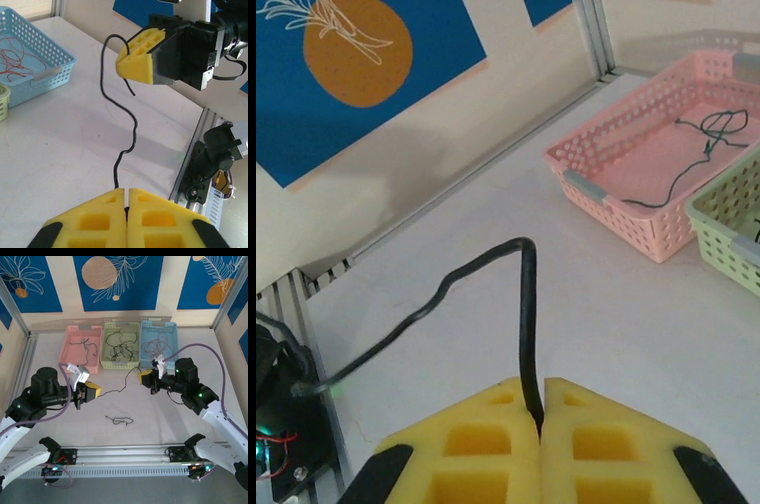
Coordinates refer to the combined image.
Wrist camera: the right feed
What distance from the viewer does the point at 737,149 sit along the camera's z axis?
512 millimetres

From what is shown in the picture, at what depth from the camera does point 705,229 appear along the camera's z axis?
1.197 ft

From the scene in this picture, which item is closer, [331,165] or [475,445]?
[475,445]

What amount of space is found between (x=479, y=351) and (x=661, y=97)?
433 mm

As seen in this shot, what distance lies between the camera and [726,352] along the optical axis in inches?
14.04

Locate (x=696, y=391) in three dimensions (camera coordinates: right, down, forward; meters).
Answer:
(0.163, 0.121, 0.345)

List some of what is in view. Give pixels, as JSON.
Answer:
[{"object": "cable", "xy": [526, 315]}]

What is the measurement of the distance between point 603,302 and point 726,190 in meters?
0.17

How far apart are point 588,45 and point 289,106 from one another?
56.8 centimetres

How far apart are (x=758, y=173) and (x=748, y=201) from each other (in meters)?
0.03

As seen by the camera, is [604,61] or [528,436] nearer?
[528,436]

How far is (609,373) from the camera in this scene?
0.39m

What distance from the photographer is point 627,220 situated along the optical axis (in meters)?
0.44

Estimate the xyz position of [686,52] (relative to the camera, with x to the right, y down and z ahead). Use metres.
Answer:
(0.304, -0.340, 0.680)

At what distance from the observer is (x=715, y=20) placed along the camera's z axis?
1.954ft

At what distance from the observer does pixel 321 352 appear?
576mm

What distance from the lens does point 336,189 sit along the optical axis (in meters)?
0.73

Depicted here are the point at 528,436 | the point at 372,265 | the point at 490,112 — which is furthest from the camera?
the point at 490,112
